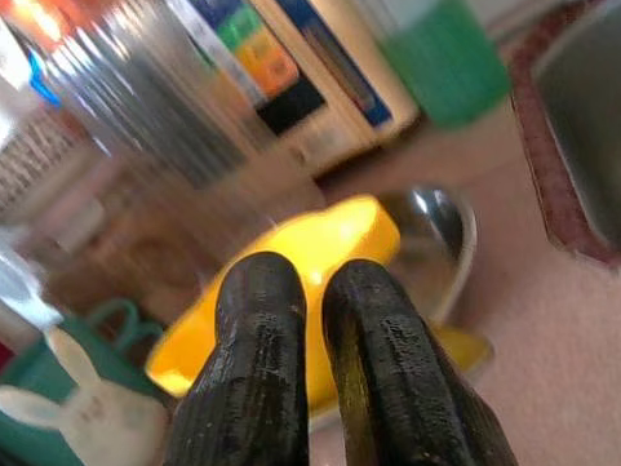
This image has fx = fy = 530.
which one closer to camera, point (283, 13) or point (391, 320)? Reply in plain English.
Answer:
Point (391, 320) is closer.
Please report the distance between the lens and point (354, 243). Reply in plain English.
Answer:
23.6 cm.
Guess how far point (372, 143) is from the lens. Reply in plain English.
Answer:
The camera is 39.8 cm from point (372, 143).
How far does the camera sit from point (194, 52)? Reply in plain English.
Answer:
That's 34.6 cm.
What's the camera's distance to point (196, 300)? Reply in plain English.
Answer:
Around 35.5 cm.
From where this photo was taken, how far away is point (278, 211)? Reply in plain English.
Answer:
36.0 cm.
